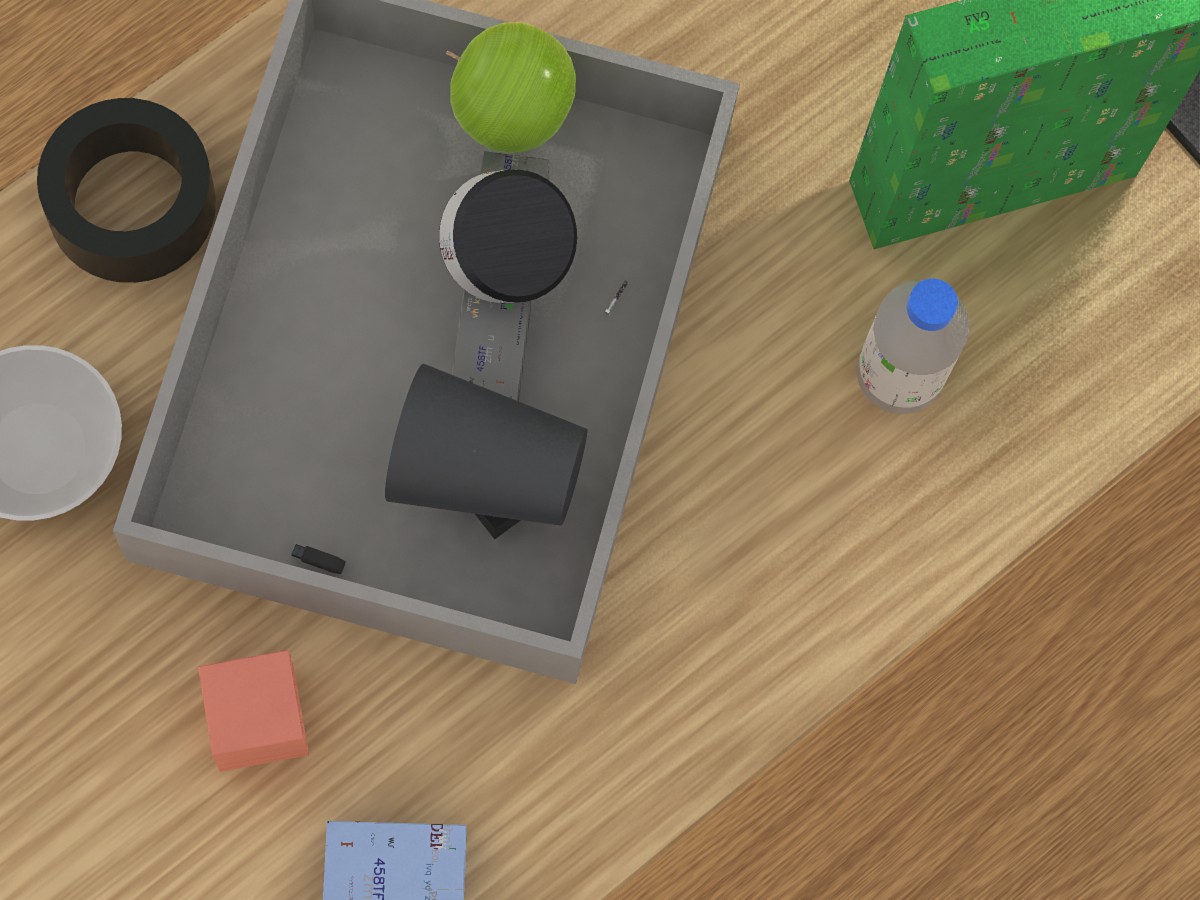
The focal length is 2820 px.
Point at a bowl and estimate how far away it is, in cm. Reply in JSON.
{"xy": [53, 431], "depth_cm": 183.7}
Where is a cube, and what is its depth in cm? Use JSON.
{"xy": [253, 710], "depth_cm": 173.7}
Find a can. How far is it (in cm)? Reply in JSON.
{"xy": [508, 236], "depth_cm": 179.7}
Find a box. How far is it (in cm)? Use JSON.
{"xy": [1018, 107], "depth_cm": 172.3}
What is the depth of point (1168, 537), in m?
2.538
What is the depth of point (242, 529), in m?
1.825
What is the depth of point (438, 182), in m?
1.900
